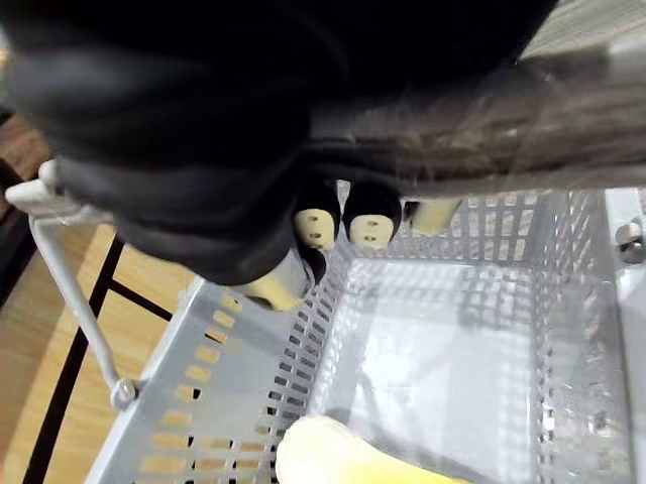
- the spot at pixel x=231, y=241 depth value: 7 cm.
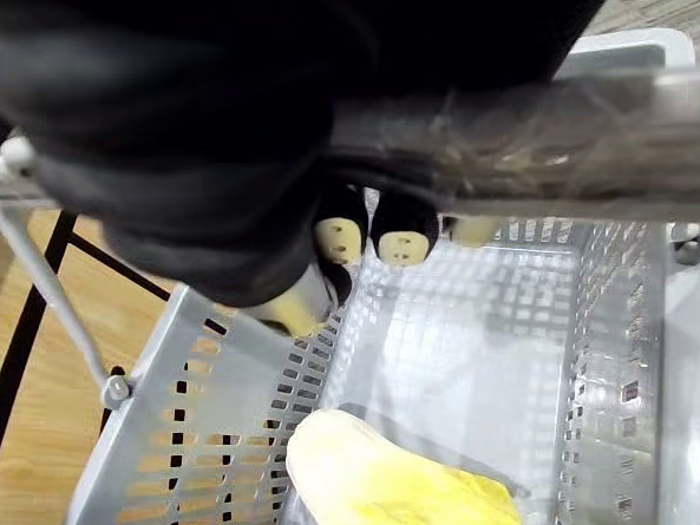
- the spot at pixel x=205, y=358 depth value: 26 cm.
